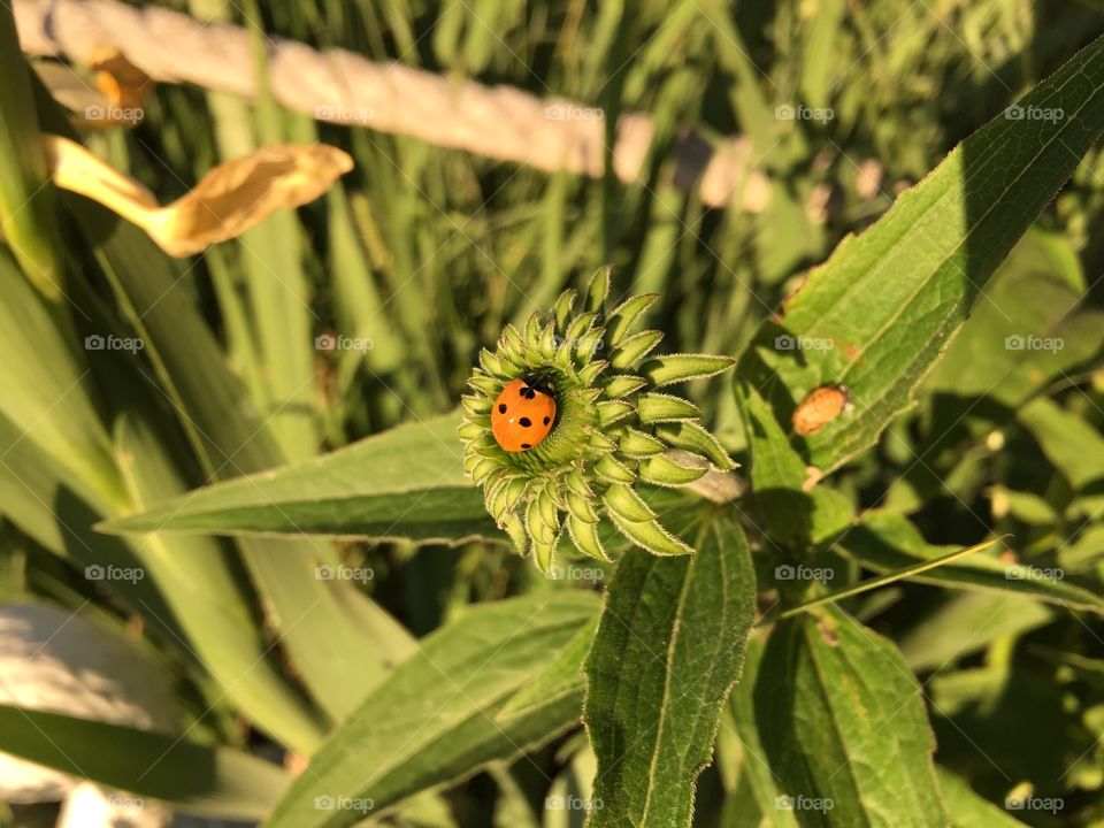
<question>Depth reading at the brown dry leaf @ x=211, y=197?</question>
<answer>14 cm</answer>
